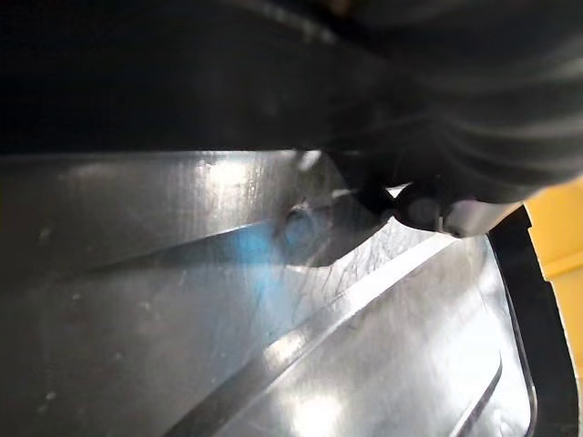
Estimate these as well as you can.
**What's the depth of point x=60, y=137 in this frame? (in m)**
It's roughly 0.045 metres from the lens.

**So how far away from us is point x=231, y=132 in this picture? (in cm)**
Estimated at 6.1 centimetres.

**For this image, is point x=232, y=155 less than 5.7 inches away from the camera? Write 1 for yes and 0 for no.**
1

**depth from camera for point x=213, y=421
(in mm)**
The camera is 54 millimetres from point x=213, y=421.

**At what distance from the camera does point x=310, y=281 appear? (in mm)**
Looks like 73 millimetres.

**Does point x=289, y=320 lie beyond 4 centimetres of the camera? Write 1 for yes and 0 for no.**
1

